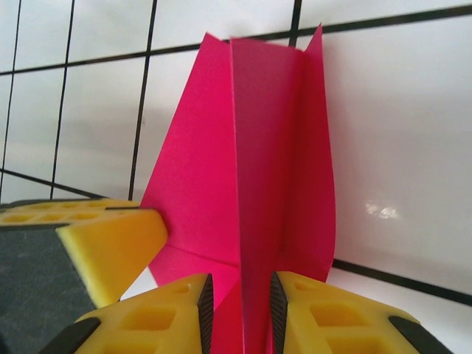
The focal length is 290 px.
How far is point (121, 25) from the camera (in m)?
0.20
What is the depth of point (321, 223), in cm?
12.0
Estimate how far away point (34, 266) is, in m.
0.10
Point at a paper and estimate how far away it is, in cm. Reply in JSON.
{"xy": [268, 136], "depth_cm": 10.4}
